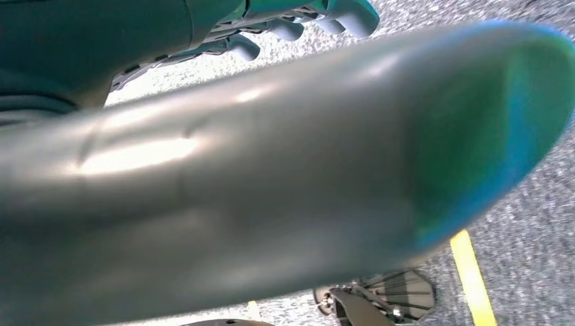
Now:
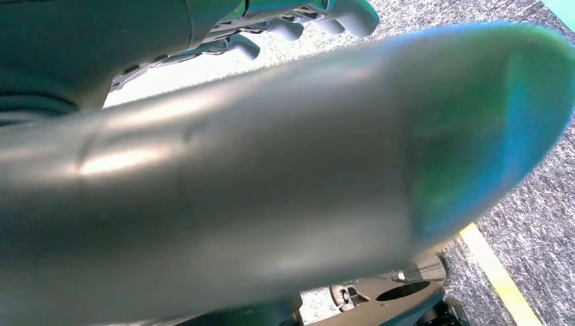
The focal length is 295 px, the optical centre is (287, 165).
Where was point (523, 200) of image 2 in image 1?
[534, 255]
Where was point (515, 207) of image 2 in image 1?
[524, 260]
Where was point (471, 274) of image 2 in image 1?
[458, 310]
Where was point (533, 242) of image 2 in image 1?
[531, 300]
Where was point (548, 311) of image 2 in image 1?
out of view
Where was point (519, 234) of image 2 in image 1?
[519, 288]
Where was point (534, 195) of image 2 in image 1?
[548, 255]
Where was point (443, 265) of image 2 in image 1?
[433, 294]
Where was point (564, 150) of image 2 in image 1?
out of view
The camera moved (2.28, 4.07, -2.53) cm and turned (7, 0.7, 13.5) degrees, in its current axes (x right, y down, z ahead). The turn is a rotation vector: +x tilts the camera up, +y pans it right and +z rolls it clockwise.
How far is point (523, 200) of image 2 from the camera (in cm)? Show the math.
Match in image 1: (534, 255)
Lens distortion: small
Without the rotation = (534, 255) rotated by (-7, -0.7, -13.5) degrees = (555, 232)
Shift in x = 555 - 523 = 32 px
Pixels from centre = 555 - 287 = 268 px
Depth = (focal length * move right - pixels from centre * move ahead) / shift = (295 * 2.28 - 268 * (-2.53)) / 32 = (672.6 - (-678.04)) / 32 = 1350.64 / 32 = 42.2 cm
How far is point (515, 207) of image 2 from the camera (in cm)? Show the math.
Match in image 1: (524, 260)
Lens distortion: small
Without the rotation = (524, 260) rotated by (-7, -0.7, -13.5) degrees = (547, 240)
Shift in y = 240 - 207 = 33 px
Pixels from centre = 240 - 165 = 75 px
Depth = (focal length * move down - pixels from centre * move ahead) / shift = (295 * 4.07 - 75 * (-2.53)) / 33 = (1200.65 - (-189.75)) / 33 = 1390.4 / 33 = 42.1 cm
